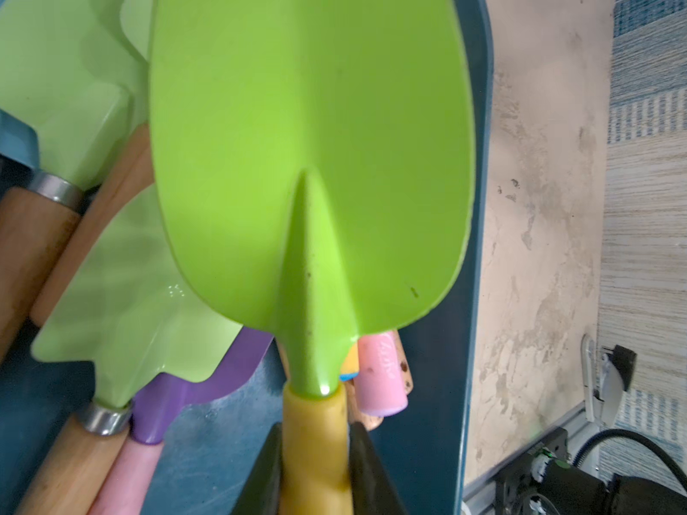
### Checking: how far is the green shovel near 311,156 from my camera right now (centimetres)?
The camera is 5.6 cm from the green shovel near 311,156.

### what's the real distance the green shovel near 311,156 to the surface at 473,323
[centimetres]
~15.1 cm

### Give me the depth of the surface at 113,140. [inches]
It's 4.2 in away.

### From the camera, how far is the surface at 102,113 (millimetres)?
Looks like 102 mm.

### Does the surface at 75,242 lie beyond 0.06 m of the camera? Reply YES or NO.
YES

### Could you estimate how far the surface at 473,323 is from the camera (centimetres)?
Approximately 17.2 cm.

